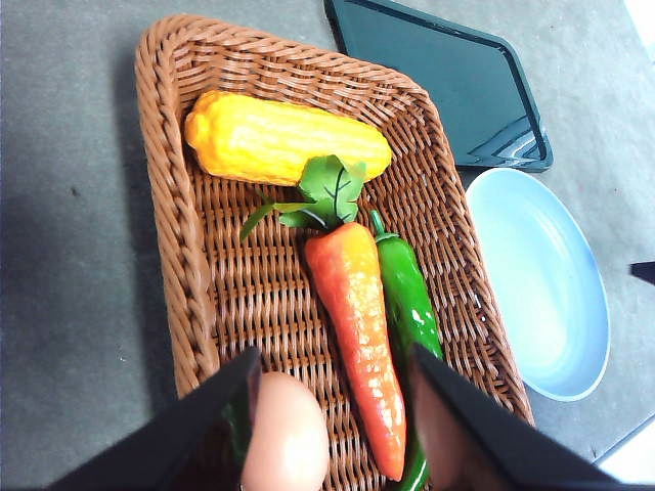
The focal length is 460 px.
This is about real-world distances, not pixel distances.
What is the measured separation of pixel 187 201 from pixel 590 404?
395 mm

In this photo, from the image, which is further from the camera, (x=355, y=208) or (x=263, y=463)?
(x=355, y=208)

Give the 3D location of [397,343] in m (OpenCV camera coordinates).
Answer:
(0.034, 0.060, 0.281)

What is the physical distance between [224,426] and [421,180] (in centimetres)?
24.9

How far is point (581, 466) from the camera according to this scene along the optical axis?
72 mm

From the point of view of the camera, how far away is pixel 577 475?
0.069 meters

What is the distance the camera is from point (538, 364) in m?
0.390

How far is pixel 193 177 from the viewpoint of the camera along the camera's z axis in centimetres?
25.7

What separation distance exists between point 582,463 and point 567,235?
1.431ft

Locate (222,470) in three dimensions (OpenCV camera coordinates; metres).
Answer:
(-0.024, 0.045, 0.094)

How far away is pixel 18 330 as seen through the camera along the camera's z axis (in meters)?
0.200

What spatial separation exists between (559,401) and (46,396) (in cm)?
37.2

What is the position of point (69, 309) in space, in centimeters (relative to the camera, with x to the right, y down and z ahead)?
(-12.4, 3.0, 21.3)

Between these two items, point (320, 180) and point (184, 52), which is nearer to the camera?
point (184, 52)

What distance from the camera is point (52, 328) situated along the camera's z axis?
0.680ft

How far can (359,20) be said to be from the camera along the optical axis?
404 mm

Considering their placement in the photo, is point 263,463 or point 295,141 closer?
point 263,463

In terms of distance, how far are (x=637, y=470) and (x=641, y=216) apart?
33.3 cm

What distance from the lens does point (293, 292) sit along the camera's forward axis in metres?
0.268

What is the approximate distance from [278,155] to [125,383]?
0.435ft

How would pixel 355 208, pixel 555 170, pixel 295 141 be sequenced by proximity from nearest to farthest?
pixel 295 141 < pixel 355 208 < pixel 555 170

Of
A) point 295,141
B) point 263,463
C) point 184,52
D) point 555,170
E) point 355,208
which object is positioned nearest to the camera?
point 263,463

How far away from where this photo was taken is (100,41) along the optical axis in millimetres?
266
